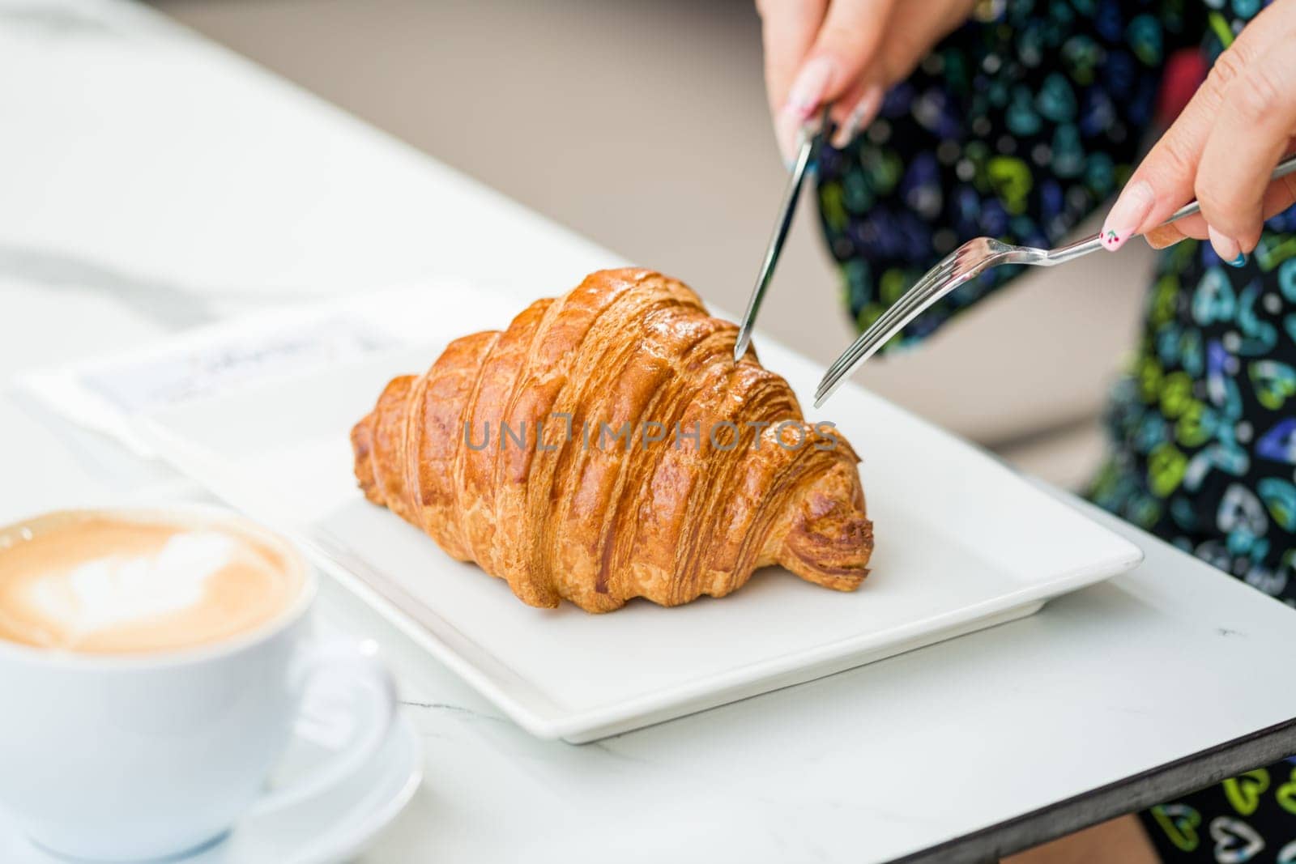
Q: In terms of distance to the camera, which is greater: the blurred printed card at pixel (249,355) or the croissant at pixel (616,455)?
A: The blurred printed card is more distant.
Q: Depth of the point at (328,706) from the viewer (centimeters)? A rough figure will do.
A: Somewhere near 48 centimetres.
Q: Is the silver knife at pixel (781,224) located more distant from the camera compared to the white rectangular plate under plate at pixel (568,652)? Reply YES or NO.
A: YES
Q: Between the point at (0,165) and the point at (1195,182), which is further from where the shot was taken?
A: The point at (0,165) is further.
Q: Camera distance of the point at (509,276) (centimeters)? A rough figure will do.
A: I'd estimate 76 centimetres.
